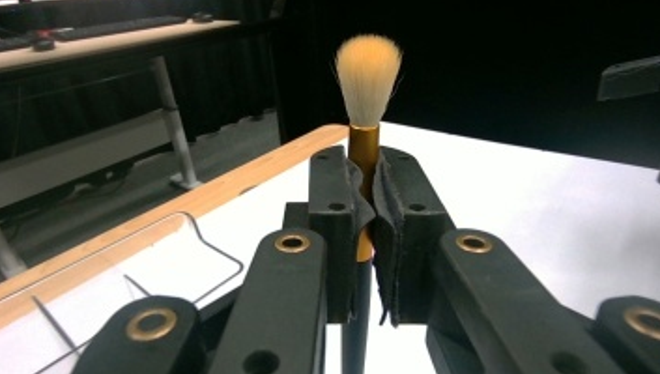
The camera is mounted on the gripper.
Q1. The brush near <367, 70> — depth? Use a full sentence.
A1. The distance from the camera to the brush near <367, 70> is 9.7 cm.

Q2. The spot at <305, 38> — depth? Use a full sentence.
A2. The distance from the camera to the spot at <305, 38> is 143.8 cm.

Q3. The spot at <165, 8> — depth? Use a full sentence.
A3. The distance from the camera to the spot at <165, 8> is 195.7 cm.

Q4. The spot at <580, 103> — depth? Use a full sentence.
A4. The distance from the camera to the spot at <580, 103> is 89.4 cm.

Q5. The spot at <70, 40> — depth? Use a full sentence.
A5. The distance from the camera to the spot at <70, 40> is 126.9 cm.

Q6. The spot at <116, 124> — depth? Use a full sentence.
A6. The distance from the camera to the spot at <116, 124> is 168.3 cm.

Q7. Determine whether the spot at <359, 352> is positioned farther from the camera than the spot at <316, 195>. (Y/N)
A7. Y

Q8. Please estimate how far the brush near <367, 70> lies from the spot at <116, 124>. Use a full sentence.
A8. The straight-line distance between the brush near <367, 70> and the spot at <116, 124> is 183.2 cm.

